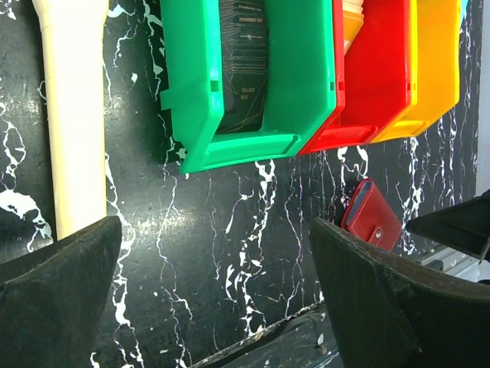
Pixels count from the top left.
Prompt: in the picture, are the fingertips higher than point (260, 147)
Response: No.

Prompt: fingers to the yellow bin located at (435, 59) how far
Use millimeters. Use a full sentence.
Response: From the fingertips, the distance to the yellow bin located at (435, 59) comes to 407 mm.

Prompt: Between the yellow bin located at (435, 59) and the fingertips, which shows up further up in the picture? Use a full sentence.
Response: In the picture, the yellow bin located at (435, 59) appears further up.

